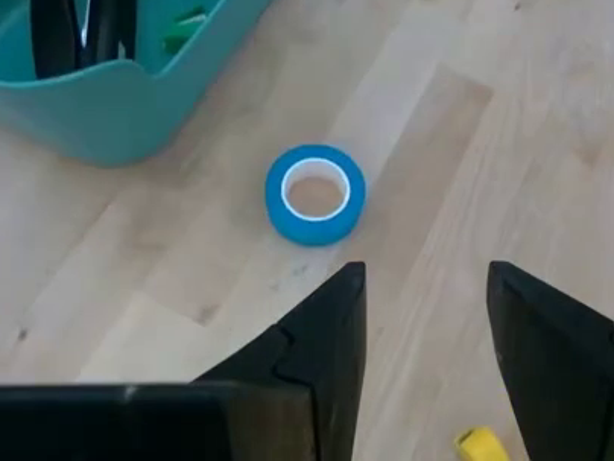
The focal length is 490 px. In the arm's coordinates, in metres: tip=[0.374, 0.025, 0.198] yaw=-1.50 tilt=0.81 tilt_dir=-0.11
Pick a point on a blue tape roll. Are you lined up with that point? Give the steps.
Blue tape roll: pixel (309, 162)
Spot straight below the gripper: (337, 370)
Gap right in the picture ≈ -0.024 m
Gap up in the picture ≈ 0.122 m
Picture right, in the arm's axes = (cos(yaw), sin(yaw)) = (cos(-1.50), sin(-1.50)) = (0.071, -0.997)
Picture up, in the arm's axes = (-sin(yaw), cos(yaw)) = (0.997, 0.071)
Move = gap right × picture right + gap up × picture up = -0.024 × (0.071, -0.997) + 0.122 × (0.997, 0.071) = (0.120, 0.033) m
Goal = tip + move = (0.374, 0.025) + (0.120, 0.033) = (0.494, 0.058) m
Length of the move = √(0.120² + 0.033²) = 0.124 m
Lined up (within 0.02 m)? 0.124 ≥ 0.02, so no
